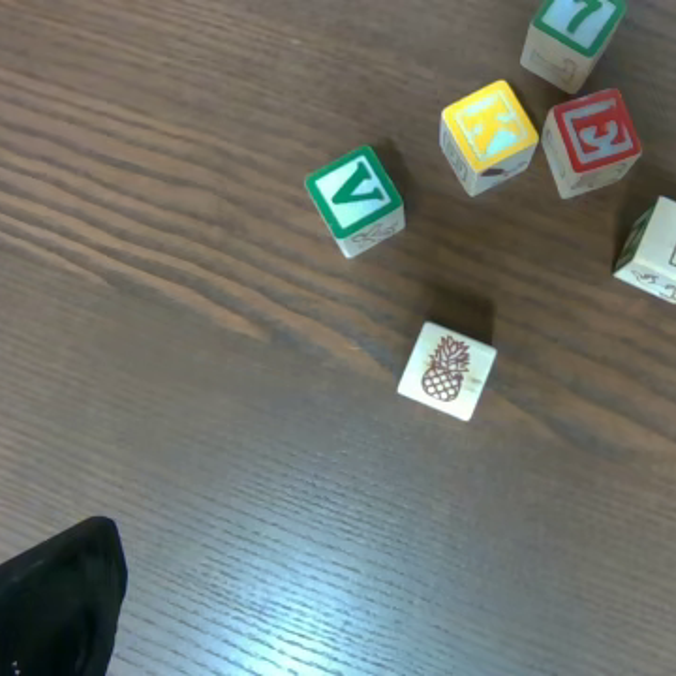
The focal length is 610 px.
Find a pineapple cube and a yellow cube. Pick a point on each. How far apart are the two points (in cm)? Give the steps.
Pineapple cube: at (449, 370), depth ≈ 23.2 cm
Yellow cube: at (487, 138), depth ≈ 24.2 cm
Gap in the image plane ≈ 9.3 cm
Depth gap = 24.2 - 23.2 = 1.0 cm
Distance = sqrt(gap in the image plane^2 + depth gap^2) = sqrt(9.3^2 + 1.0^2) = 9.4 cm
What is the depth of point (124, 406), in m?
0.264
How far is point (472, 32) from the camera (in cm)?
28.0
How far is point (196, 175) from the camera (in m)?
0.275
